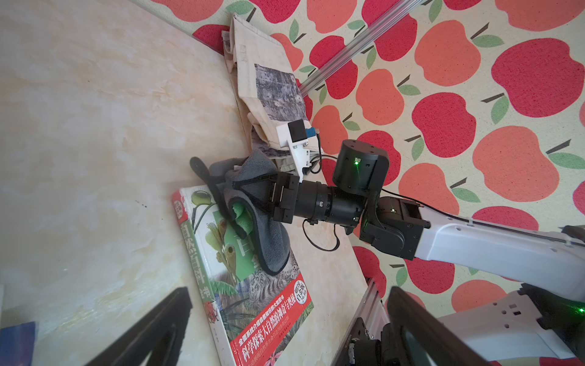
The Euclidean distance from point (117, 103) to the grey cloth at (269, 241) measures 11 inches.
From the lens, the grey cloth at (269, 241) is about 12 inches away.
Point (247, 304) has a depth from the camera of 11 inches.
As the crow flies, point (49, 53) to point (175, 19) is 12 inches.
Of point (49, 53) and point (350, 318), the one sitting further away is point (350, 318).
